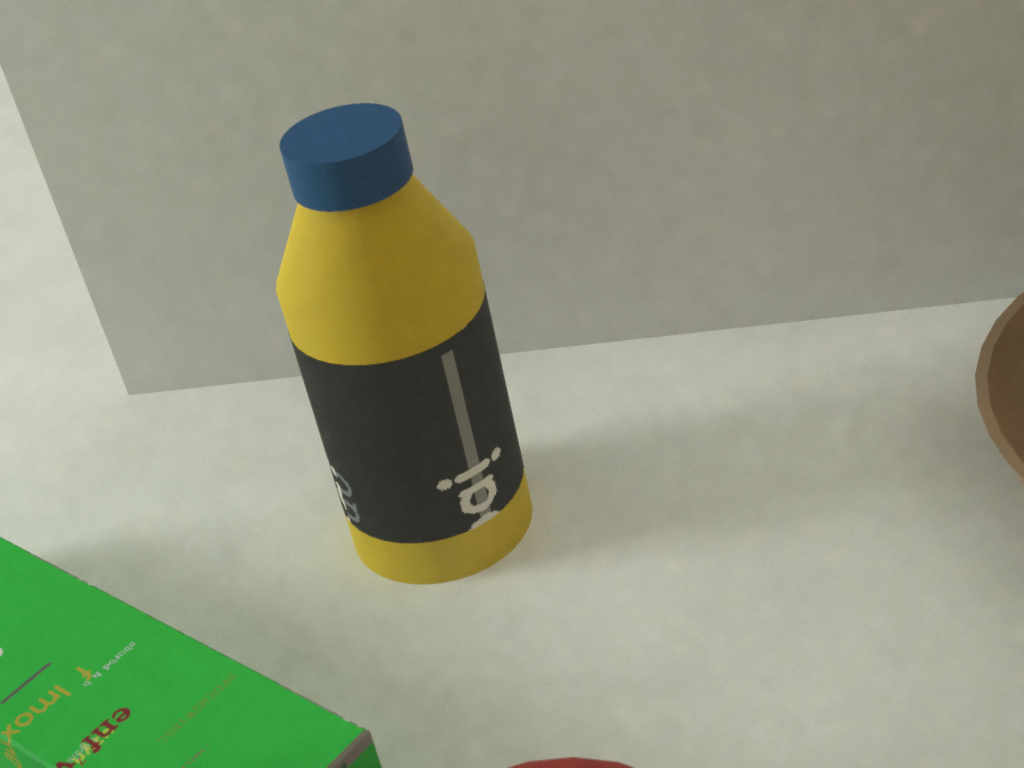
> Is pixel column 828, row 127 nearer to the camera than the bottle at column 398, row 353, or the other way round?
It looks like the bottle at column 398, row 353 is nearer.
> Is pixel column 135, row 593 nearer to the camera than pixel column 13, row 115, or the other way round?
It looks like pixel column 135, row 593 is nearer.
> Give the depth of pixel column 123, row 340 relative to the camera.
Pixel column 123, row 340 sits about 52.5 cm away.
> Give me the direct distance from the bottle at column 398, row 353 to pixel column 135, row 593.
About 12.0 cm, straight-line.
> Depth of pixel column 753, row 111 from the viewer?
Around 46.4 cm.
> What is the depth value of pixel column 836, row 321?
Somewhere near 50.1 cm.
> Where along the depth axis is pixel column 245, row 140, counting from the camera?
That's 47.9 cm.
